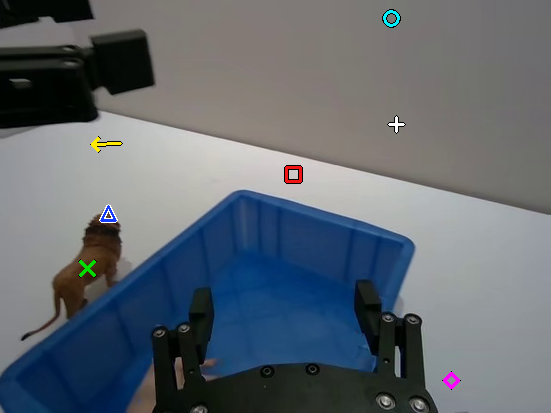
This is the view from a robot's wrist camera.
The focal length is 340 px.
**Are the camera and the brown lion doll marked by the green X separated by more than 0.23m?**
yes

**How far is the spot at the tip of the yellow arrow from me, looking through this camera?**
around 0.609m

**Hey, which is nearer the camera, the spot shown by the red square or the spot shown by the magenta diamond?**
the spot shown by the magenta diamond

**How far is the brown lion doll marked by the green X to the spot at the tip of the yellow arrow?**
around 0.393m

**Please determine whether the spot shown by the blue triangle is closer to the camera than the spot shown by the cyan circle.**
yes

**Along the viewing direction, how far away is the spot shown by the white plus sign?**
around 0.477m

